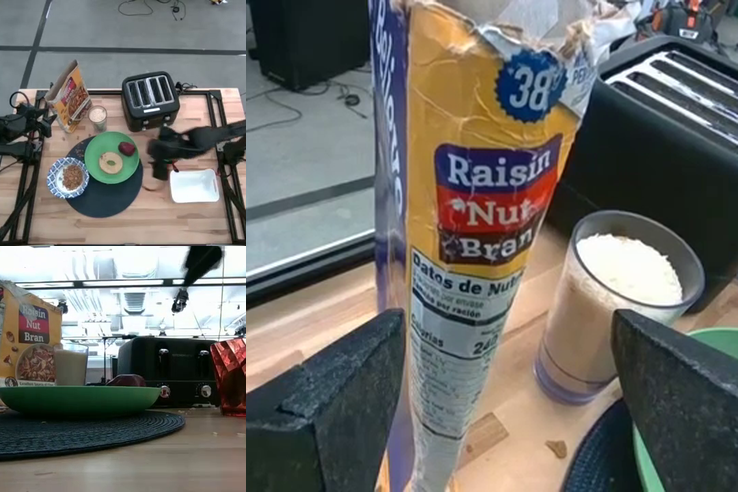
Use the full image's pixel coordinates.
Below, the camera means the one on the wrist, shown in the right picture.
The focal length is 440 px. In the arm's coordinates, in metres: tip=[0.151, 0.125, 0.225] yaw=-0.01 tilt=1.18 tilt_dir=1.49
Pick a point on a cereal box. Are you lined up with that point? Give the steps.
Cereal box: at (466, 273)
Where the gripper would land if lowered straight down: (478, 414)
Offset right in the picture ≈ -0.013 m
Offset up in the picture ≈ 0.004 m
Picture right, in the arm's axes = (cos(yaw), sin(yaw)) = (cos(-0.01), sin(-0.01)) = (1.000, -0.010)
Picture up, in the arm's axes = (-sin(yaw), cos(yaw)) = (0.010, 1.000)
Move = offset right × picture right + offset up × picture up = -0.013 × (1.000, -0.010) + 0.004 × (0.010, 1.000) = (-0.013, 0.004) m
New position = tip + move = (0.151, 0.125) + (-0.013, 0.004) = (0.138, 0.129) m
Length of the move = √((-0.013)² + 0.004²) = 0.014 m
Lined up (within 0.02 m)? 0.014 < 0.02, so yes
